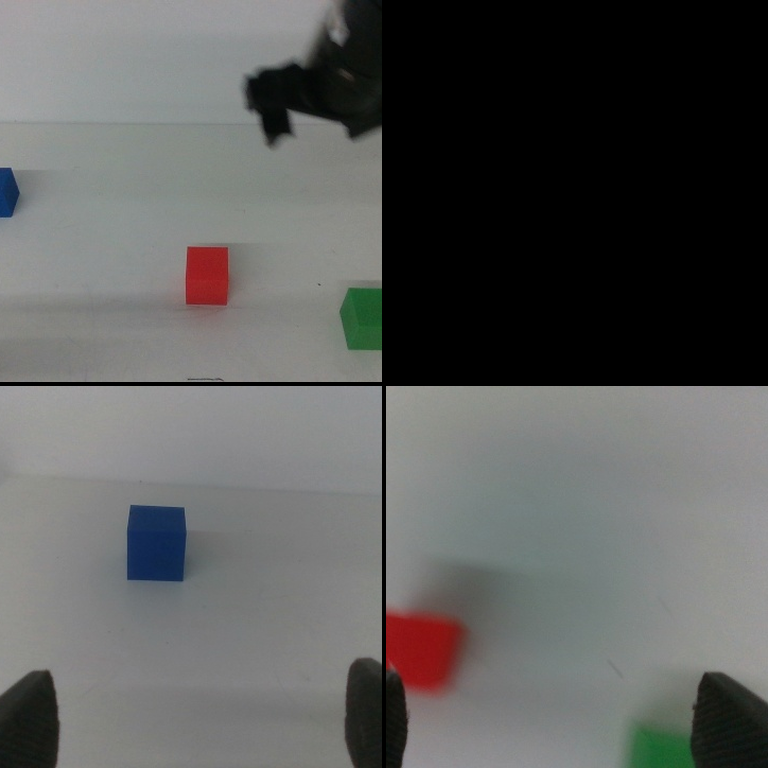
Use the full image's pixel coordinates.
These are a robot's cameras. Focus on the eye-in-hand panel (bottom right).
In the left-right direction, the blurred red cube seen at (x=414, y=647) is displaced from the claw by 7.4 cm left.
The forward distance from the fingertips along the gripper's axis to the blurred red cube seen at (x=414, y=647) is 15.8 cm.
